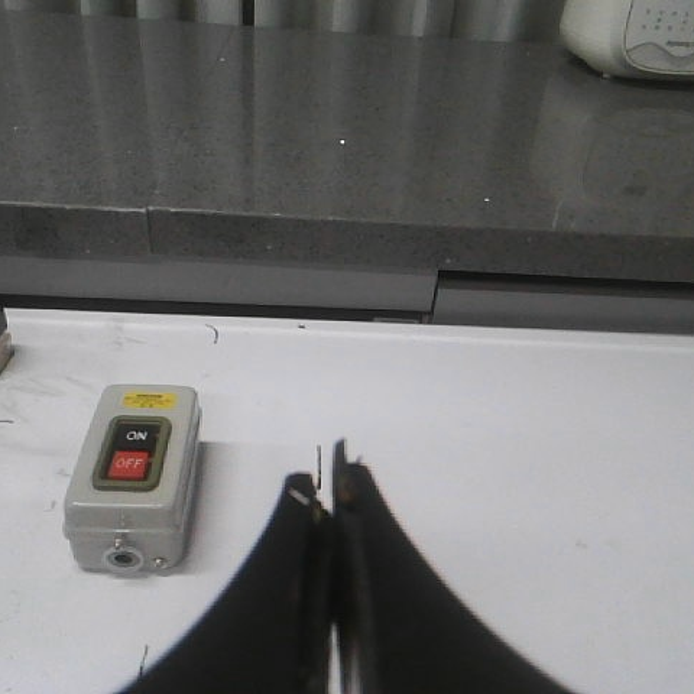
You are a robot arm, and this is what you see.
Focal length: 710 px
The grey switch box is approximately 62 mm in width.
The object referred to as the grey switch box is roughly 105 mm long.
